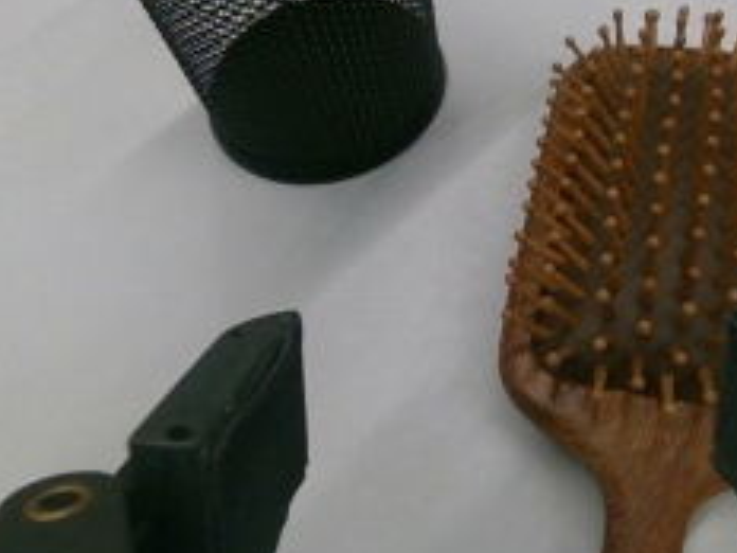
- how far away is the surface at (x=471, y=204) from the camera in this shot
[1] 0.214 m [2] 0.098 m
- 1
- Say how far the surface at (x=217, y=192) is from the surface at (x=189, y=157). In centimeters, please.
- 2.0 cm
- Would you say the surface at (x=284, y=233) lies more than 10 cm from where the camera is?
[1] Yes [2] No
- 1
